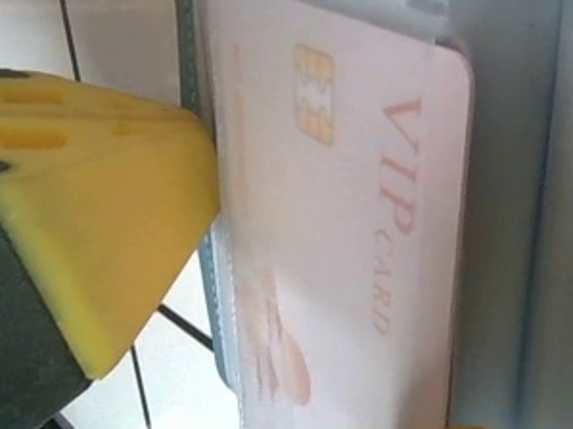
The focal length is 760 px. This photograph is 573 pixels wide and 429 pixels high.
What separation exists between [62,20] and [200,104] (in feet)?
0.255

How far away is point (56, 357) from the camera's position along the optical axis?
11.4cm

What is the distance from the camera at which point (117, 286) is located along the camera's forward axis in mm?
116

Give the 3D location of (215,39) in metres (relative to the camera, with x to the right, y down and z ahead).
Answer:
(-0.010, -0.026, 0.114)

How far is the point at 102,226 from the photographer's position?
11.3 cm

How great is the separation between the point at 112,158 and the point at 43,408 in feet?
0.126

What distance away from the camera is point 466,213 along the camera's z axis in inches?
3.04

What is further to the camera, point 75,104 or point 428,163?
point 75,104

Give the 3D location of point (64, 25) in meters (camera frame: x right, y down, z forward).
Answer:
(-0.055, -0.047, 0.197)

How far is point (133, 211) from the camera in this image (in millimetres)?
117

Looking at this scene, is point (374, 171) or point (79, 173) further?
point (79, 173)

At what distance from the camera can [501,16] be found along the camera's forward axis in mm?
72

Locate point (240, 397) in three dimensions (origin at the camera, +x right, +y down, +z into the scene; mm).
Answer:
(-8, 34, 144)

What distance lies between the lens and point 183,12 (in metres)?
0.142

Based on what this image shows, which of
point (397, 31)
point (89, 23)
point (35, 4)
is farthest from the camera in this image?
point (35, 4)

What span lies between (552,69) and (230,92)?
0.169 feet

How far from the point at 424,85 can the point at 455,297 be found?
0.022 meters

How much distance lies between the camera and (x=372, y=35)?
0.260 ft

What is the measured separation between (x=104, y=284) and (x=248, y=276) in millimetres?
22

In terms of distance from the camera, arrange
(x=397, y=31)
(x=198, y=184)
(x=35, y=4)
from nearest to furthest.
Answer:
1. (x=397, y=31)
2. (x=198, y=184)
3. (x=35, y=4)

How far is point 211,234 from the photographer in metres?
0.151

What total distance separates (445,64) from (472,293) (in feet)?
0.088
